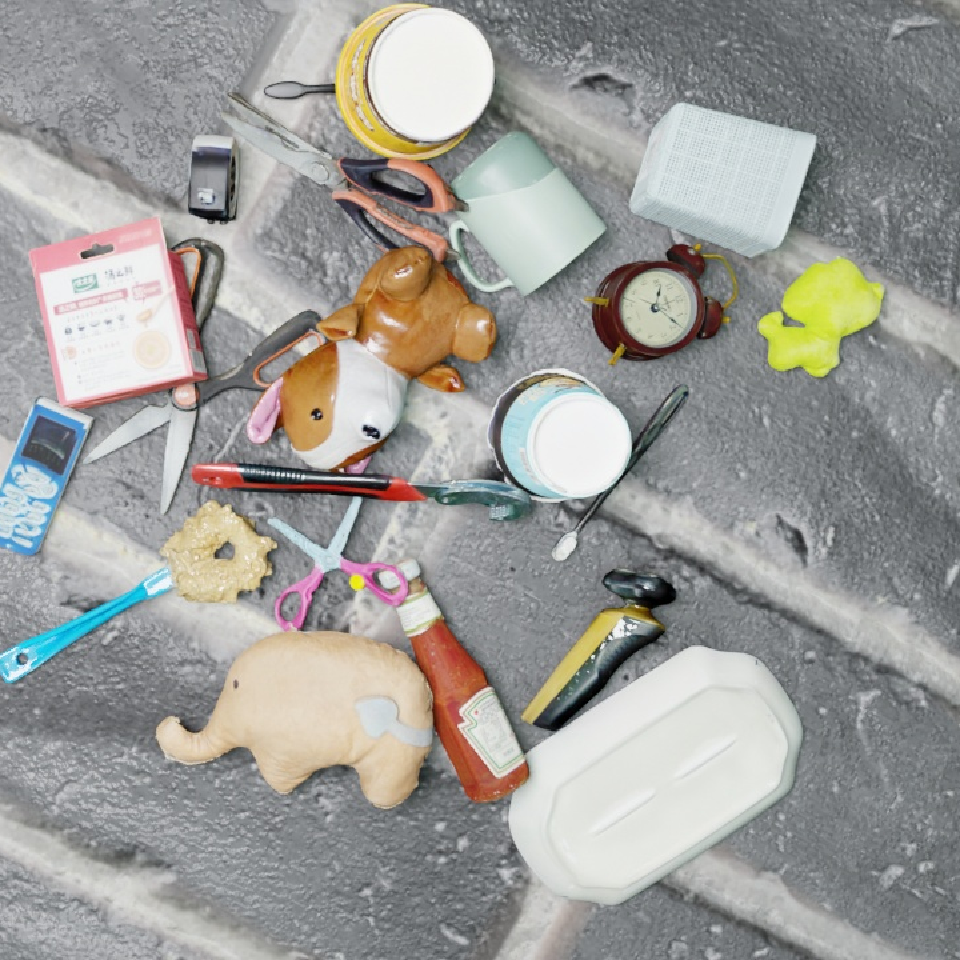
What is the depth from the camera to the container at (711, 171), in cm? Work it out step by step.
Edge pixels: (646, 146), (799, 198)
True size across the view ≈ 12.7 cm
Size in the image = √((799 − 646)² + (198 − 146)²) = 162 px
Focal length ≈ 1220 px
Distance from the camera = focal length × true size ÷ size in the image = 1220 × 12.7 ÷ 162 = 95.6 cm
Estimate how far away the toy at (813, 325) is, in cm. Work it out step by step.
Edge pixels: (857, 267), (771, 367)
True size across the view ≈ 10.8 cm
Size in the image = √((857 − 771)² + (367 − 267)²) = 132 px
Distance from the camera = focal length × true size ÷ size in the image = 1220 × 10.8 ÷ 132 = 99.8 cm
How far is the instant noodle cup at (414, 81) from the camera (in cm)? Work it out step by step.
Edge pixels: (334, 81), (494, 81)
True size across the view ≈ 12.1 cm
Size in the image = 494 − 334 = 160 px
Distance from the camera = focal length × true size ÷ size in the image = 1220 × 12.1 ÷ 160 = 92.3 cm
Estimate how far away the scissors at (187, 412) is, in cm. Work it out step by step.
Edge pixels: (223, 257), (84, 462)
True size across the view ≈ 20.2 cm
Size in the image = √((223 − 84)² + (462 − 257)²) = 248 px
Distance from the camera = focal length × true size ÷ size in the image = 1220 × 20.2 ÷ 248 = 99.4 cm
